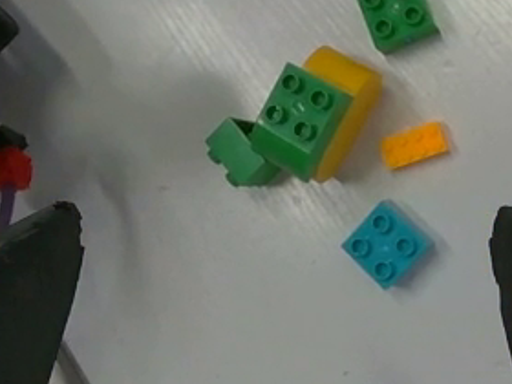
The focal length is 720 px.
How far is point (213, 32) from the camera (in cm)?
41.3
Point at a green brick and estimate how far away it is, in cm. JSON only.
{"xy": [300, 117], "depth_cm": 33.1}
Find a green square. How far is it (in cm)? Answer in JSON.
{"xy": [394, 8], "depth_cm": 35.8}
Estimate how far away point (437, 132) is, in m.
0.36
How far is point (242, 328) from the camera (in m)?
0.39
